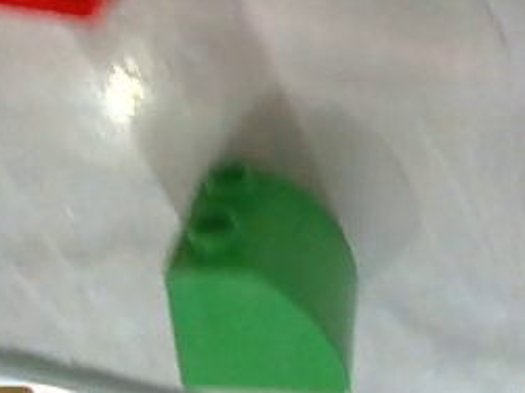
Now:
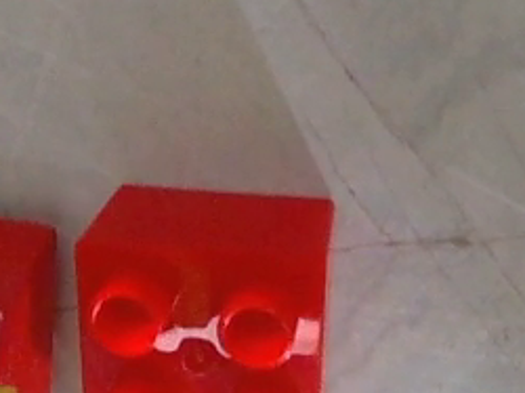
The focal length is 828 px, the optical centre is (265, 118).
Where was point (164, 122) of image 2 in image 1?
out of view
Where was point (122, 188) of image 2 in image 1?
out of view
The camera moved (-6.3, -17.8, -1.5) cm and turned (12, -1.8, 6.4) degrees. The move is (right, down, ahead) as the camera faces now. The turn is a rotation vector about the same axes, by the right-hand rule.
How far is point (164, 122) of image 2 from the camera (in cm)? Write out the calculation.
Match in image 1: out of view, so can't triangulate
Estimated depth ≈ 11.6 cm
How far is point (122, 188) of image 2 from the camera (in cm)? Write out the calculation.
Match in image 1: out of view, so can't triangulate
Estimated depth ≈ 11.9 cm
